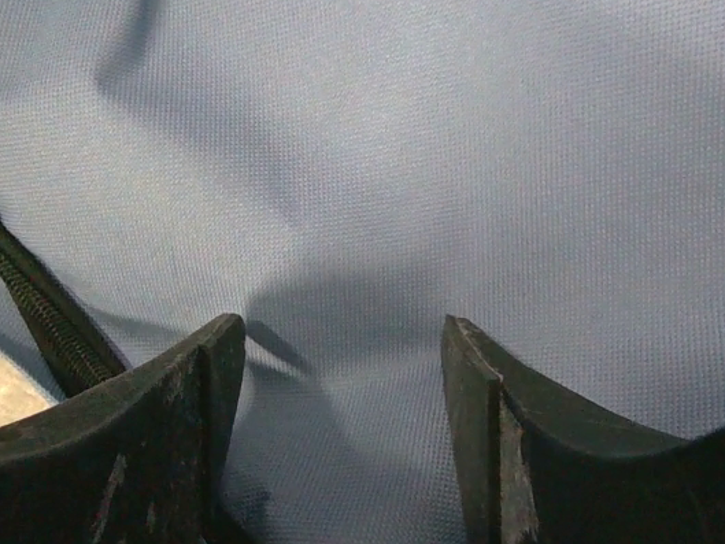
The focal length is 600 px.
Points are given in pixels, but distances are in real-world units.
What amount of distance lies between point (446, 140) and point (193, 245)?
0.077 meters

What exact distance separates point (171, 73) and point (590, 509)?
0.148 m

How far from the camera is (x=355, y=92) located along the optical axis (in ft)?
0.488

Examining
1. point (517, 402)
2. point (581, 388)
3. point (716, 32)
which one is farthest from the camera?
point (581, 388)

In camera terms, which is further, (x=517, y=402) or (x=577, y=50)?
(x=577, y=50)

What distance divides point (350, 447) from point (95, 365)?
3.18 inches

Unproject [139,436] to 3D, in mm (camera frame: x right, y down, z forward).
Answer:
(-33, 24, 87)

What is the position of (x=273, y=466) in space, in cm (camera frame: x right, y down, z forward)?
(-2.6, 5.6, 17.4)

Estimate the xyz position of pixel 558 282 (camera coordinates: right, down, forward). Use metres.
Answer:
(0.048, 0.003, 0.145)

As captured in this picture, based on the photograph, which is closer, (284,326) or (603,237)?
(603,237)

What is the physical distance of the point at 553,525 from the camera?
67mm

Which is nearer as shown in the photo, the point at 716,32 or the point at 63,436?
the point at 63,436

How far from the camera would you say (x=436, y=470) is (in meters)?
0.160

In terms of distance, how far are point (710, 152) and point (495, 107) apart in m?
0.048

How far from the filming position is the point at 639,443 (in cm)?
6.7

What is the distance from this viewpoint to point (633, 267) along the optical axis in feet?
0.457

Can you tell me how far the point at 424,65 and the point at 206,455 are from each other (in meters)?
0.102

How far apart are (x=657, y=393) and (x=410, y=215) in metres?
0.073

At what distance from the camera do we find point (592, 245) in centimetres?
14.1

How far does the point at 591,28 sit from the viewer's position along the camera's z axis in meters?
0.131

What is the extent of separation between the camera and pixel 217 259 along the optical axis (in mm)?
168

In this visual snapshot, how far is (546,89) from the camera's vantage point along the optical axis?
0.448ft

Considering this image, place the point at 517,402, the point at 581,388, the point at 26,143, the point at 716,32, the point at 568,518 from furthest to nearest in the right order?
the point at 26,143 → the point at 581,388 → the point at 716,32 → the point at 517,402 → the point at 568,518
